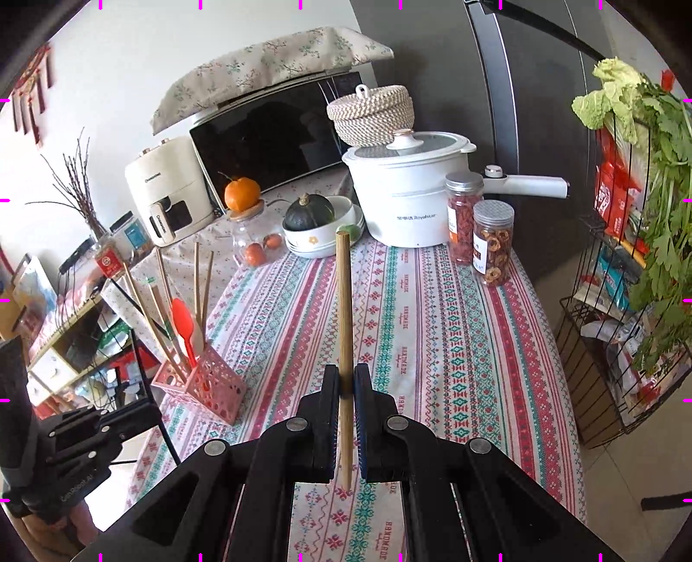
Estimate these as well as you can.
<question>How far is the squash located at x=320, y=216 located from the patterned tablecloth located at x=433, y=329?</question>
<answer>297 mm.</answer>
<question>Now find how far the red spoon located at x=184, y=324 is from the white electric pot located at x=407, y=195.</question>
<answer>353 mm.</answer>
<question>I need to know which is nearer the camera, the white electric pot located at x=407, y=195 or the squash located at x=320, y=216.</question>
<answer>The white electric pot.</answer>
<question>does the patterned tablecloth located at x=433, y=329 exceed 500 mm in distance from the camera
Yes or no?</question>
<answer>No.</answer>
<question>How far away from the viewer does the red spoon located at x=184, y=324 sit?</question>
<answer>233 mm.</answer>
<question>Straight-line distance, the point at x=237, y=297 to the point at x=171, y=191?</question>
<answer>385 mm.</answer>
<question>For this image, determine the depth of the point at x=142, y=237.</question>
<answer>621 mm.</answer>
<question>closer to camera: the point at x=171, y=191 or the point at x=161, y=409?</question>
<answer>The point at x=161, y=409.</answer>
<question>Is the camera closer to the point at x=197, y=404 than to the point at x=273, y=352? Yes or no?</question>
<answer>Yes.</answer>
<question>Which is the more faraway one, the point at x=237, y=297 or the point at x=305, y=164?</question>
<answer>The point at x=305, y=164.</answer>
